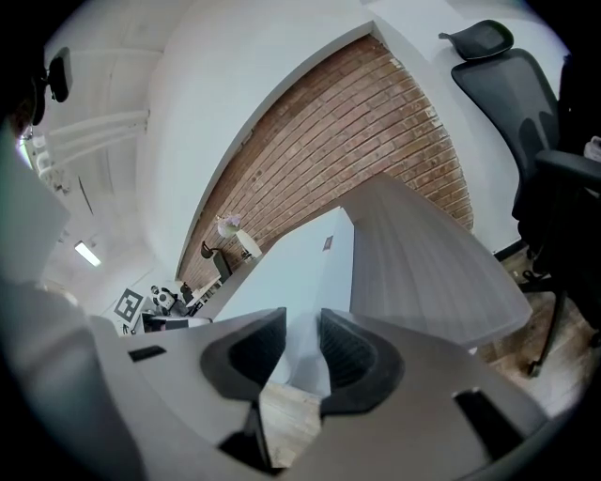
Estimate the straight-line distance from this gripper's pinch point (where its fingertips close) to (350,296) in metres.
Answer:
0.099

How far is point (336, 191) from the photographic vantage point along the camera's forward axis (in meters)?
0.821

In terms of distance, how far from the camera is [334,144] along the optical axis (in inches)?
27.02

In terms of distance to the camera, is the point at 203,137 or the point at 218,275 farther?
the point at 218,275

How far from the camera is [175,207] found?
132.5 centimetres

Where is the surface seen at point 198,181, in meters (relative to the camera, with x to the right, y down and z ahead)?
(-0.871, -0.491, 0.989)

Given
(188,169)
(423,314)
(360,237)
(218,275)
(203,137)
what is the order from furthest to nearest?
(218,275) > (188,169) > (203,137) > (360,237) > (423,314)

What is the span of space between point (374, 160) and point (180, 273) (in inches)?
176.70

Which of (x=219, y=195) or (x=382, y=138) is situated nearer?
(x=382, y=138)

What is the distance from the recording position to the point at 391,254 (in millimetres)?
188

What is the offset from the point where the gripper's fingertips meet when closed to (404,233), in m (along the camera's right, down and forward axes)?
(0.171, -0.064, 0.094)

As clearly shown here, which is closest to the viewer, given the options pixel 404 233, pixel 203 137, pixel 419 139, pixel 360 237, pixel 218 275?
pixel 404 233

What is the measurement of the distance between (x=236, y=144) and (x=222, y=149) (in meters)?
0.104

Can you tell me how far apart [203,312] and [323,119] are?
4.209 ft

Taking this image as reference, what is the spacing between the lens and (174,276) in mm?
3051

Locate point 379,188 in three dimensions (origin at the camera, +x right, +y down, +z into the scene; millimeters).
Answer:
(287, -192, 470)

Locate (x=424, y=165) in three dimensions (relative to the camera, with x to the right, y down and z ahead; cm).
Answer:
(65.4, -39.6, 56.4)

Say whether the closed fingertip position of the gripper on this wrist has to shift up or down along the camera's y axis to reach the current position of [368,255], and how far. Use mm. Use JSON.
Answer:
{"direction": "up", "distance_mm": 28}

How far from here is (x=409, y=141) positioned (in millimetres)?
537

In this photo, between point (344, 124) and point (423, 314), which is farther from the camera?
point (344, 124)

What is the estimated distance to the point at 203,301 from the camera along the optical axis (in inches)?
63.36

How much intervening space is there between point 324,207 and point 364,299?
0.759 metres

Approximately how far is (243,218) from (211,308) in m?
0.807

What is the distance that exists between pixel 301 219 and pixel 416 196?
796mm

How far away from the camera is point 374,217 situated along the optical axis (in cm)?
32.1

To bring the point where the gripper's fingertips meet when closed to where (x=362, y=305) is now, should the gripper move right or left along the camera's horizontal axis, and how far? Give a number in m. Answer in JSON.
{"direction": "right", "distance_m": 0.078}

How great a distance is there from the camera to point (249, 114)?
0.609m
